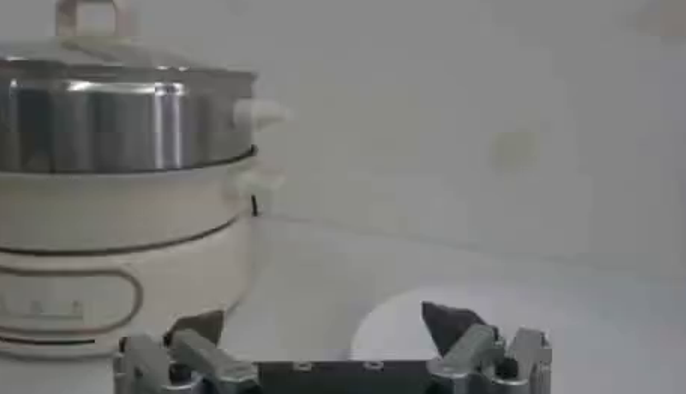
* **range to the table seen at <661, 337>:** 476 mm
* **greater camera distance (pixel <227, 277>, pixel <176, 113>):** pixel <227, 277>
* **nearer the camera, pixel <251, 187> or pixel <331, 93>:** pixel <251, 187>
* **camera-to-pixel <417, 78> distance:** 677 mm
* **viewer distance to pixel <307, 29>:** 696 mm
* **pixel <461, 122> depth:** 677 mm
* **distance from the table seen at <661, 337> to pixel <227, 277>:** 405 mm
